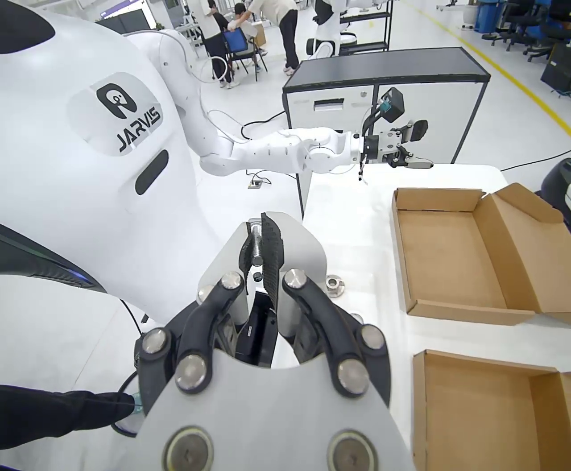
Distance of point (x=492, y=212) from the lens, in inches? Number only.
19.1
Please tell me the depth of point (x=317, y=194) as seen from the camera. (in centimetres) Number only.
70.5
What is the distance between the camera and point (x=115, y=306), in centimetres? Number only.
143.9
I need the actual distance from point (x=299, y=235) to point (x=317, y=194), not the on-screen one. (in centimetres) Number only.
61.9
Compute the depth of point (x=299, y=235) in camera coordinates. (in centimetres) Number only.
10.9
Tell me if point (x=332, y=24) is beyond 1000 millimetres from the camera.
Yes
